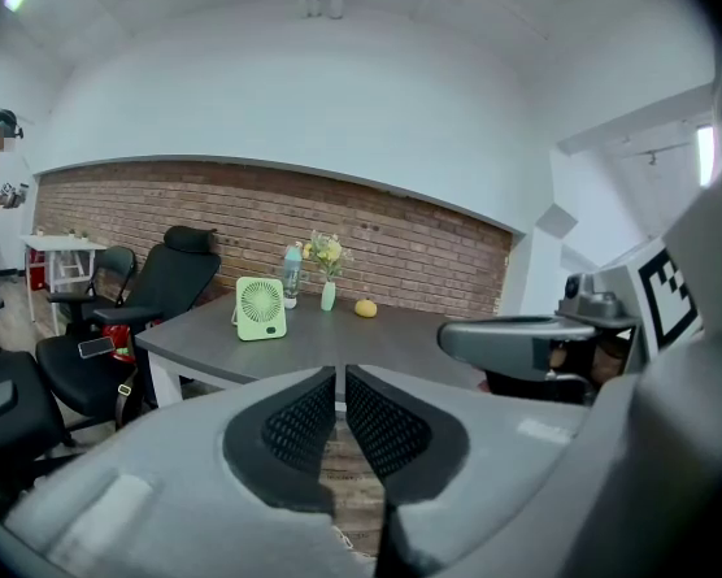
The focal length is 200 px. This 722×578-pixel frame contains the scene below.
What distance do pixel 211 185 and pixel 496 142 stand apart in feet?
6.246

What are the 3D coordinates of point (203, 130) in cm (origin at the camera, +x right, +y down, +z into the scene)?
(-89.4, -89.6, 70.0)

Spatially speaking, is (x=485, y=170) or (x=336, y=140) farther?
(x=485, y=170)

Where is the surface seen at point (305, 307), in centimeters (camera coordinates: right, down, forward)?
(-23.6, 8.1, 82.5)

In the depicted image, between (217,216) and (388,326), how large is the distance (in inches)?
44.38

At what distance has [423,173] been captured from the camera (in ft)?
3.168

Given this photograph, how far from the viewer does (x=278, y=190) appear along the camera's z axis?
3.196ft

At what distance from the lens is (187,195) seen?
86.8cm

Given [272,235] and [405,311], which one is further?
[405,311]

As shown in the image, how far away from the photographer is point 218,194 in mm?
911

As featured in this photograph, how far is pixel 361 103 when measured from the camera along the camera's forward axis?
32.68 inches

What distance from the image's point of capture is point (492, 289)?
52.39 inches

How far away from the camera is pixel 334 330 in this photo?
651 mm

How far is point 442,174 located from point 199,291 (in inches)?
55.85

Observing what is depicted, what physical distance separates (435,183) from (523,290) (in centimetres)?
94.6

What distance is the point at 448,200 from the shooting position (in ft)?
3.340

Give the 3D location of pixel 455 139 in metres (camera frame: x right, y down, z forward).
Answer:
(0.601, -0.897, 0.954)

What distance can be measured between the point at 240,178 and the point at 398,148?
0.927 meters

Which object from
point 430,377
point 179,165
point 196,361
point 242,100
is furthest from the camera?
point 179,165

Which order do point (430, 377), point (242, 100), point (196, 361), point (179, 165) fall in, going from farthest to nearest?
point (179, 165) → point (242, 100) → point (430, 377) → point (196, 361)

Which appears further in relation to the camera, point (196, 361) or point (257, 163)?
point (257, 163)

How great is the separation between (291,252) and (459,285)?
1082mm

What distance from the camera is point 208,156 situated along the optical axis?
0.760m
